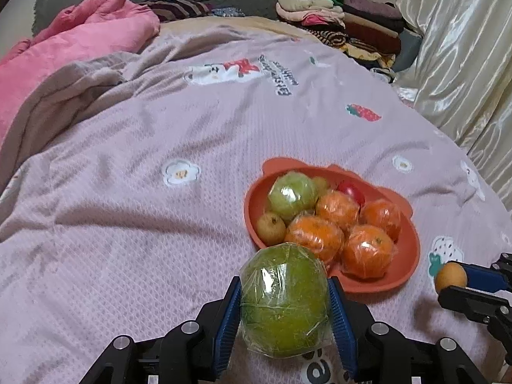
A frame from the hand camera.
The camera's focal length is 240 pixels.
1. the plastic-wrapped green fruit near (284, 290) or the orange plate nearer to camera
the plastic-wrapped green fruit
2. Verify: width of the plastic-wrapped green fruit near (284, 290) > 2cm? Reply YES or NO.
YES
